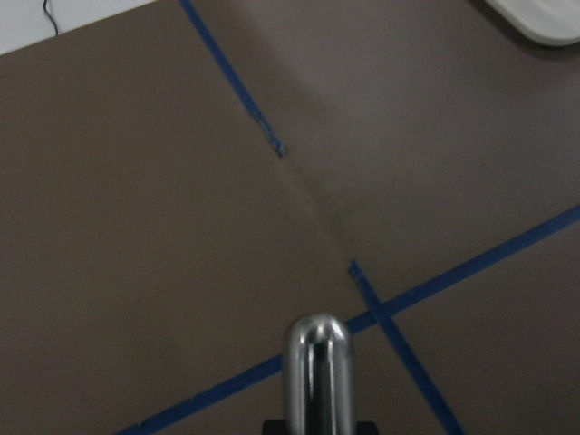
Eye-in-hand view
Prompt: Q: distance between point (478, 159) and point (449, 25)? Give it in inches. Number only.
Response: 5.5

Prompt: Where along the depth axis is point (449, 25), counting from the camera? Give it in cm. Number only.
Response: 37.1

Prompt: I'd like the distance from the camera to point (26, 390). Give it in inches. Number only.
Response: 10.6

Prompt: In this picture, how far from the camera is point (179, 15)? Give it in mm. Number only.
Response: 393

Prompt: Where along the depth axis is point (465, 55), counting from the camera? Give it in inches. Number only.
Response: 14.0

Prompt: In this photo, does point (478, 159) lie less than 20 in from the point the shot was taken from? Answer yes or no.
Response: Yes

